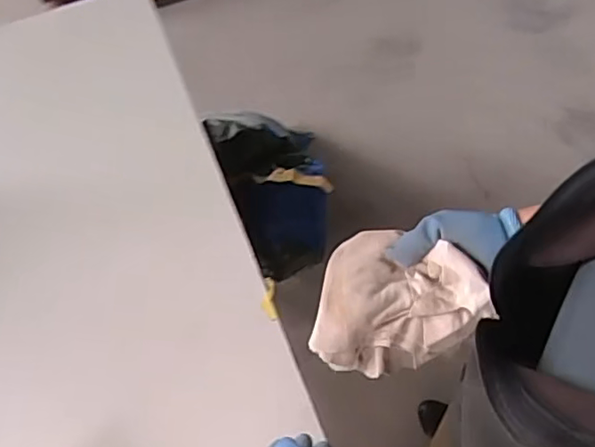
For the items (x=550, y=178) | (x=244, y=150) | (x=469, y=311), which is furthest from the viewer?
(x=550, y=178)

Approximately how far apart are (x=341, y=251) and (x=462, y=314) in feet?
0.439

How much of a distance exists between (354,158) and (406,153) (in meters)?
0.168

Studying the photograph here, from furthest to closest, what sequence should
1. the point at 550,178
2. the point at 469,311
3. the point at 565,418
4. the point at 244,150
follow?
the point at 550,178, the point at 244,150, the point at 469,311, the point at 565,418

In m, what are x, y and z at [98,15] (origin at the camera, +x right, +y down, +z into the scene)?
(-0.340, -0.355, 0.996)

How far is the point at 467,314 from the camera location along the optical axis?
51.4 centimetres

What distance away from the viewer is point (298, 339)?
1.489m

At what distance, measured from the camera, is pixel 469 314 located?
0.513m

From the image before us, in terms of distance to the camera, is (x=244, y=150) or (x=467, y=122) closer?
(x=244, y=150)

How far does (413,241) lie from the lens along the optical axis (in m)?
0.538

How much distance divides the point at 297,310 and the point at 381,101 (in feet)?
2.502

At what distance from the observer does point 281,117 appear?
180.4 centimetres

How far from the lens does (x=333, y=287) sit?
1.840 ft

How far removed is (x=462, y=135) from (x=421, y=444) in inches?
36.69

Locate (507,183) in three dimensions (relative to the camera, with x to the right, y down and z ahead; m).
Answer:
(0.661, -0.125, 1.795)

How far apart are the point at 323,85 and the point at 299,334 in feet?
2.632

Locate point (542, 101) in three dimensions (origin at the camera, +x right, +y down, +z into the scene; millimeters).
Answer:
(803, -397, 1862)

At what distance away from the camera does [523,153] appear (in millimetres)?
1788

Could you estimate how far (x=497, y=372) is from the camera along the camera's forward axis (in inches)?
11.52

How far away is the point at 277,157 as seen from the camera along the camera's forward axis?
1185mm

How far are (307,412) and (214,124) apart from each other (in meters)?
0.694

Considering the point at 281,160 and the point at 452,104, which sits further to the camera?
the point at 452,104

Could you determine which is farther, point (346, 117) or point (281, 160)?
point (346, 117)
